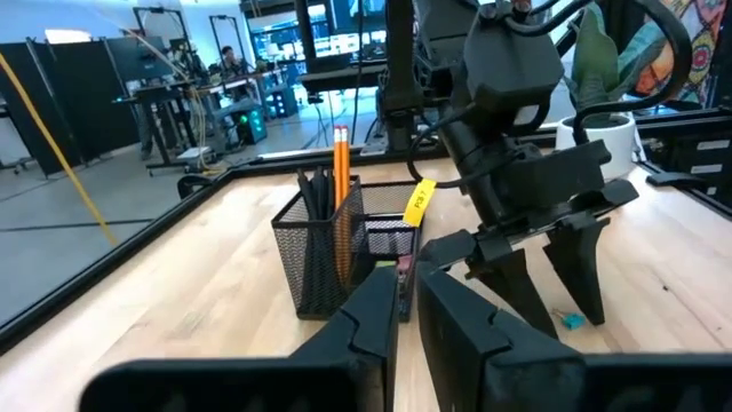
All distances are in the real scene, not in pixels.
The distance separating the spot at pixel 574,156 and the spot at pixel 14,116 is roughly 6247 mm.
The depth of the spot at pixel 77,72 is 4328 mm.
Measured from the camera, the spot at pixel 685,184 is 475 mm away.
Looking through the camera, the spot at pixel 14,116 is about 4470 mm away.
